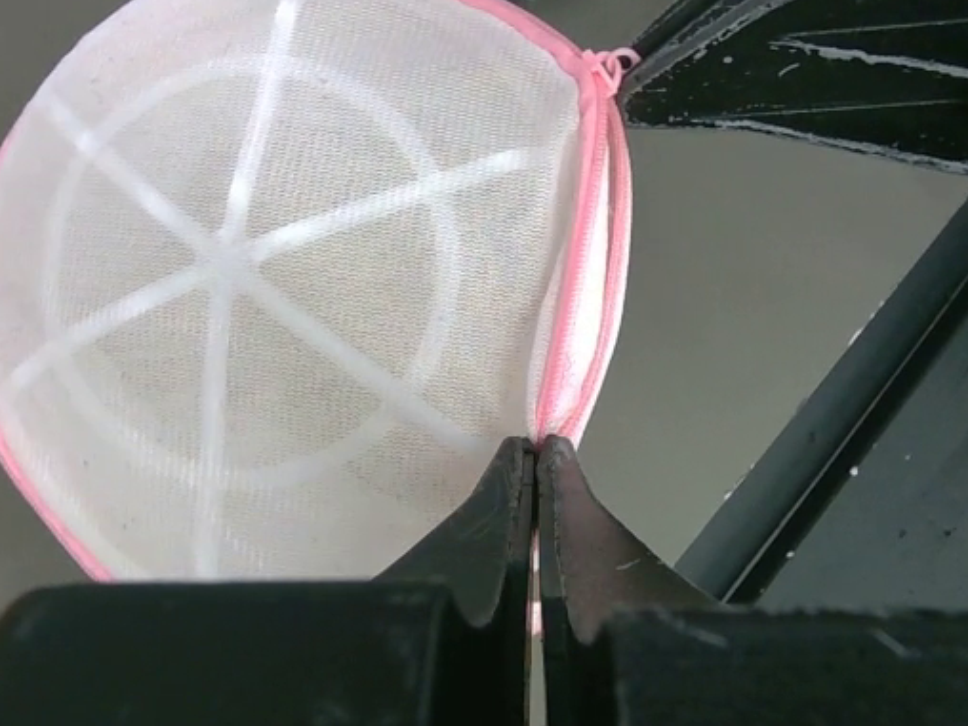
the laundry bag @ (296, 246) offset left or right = 4.9 cm left
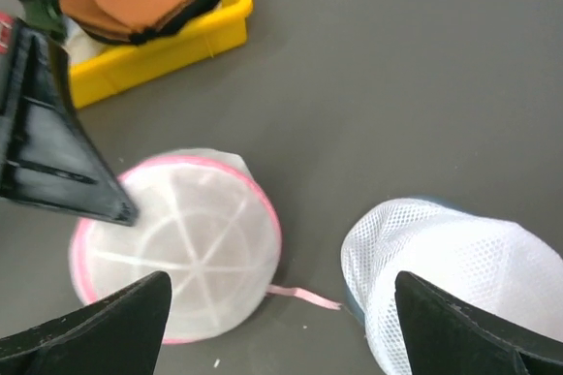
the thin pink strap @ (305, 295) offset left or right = 1.8 cm right
